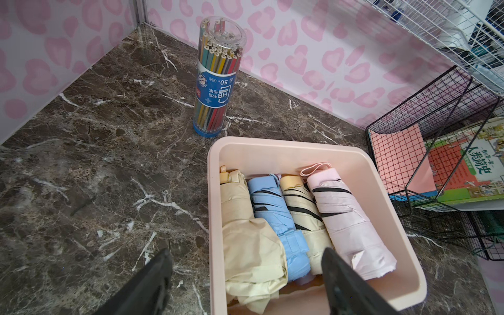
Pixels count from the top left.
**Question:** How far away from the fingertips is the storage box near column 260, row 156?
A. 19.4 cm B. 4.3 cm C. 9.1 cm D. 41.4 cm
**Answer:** A. 19.4 cm

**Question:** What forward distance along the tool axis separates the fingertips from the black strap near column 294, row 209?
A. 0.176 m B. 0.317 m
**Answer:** A. 0.176 m

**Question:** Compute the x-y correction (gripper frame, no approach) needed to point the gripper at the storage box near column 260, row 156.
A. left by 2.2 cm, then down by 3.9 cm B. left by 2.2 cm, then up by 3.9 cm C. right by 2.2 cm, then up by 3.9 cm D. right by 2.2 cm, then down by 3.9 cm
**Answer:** D. right by 2.2 cm, then down by 3.9 cm

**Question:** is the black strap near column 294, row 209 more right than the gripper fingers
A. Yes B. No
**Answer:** A. Yes

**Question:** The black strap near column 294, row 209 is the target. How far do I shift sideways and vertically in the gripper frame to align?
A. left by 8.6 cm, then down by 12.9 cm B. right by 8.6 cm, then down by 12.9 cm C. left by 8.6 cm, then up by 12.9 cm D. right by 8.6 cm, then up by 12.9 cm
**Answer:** B. right by 8.6 cm, then down by 12.9 cm

